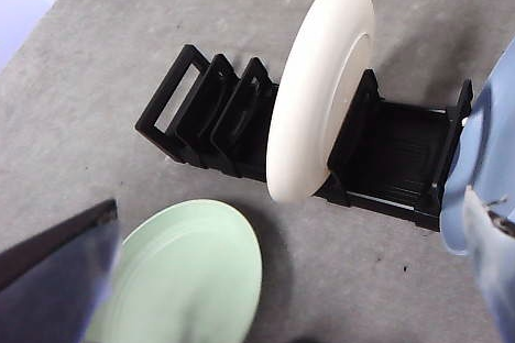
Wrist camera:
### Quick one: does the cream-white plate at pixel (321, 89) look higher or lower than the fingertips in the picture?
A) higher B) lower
A) higher

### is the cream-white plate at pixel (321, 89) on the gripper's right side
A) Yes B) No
A) Yes

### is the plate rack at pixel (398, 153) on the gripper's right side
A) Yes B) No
A) Yes

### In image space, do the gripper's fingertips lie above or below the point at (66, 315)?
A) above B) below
A) above

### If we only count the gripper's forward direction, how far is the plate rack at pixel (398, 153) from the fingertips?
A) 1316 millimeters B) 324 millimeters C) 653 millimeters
B) 324 millimeters

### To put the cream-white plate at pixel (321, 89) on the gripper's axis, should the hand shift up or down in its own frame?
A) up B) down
B) down

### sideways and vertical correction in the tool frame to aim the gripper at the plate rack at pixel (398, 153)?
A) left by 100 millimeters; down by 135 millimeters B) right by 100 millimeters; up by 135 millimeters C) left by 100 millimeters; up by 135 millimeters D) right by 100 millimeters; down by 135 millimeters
D) right by 100 millimeters; down by 135 millimeters

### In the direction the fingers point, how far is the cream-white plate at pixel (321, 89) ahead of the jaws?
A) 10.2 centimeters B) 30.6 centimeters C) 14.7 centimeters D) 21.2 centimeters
D) 21.2 centimeters

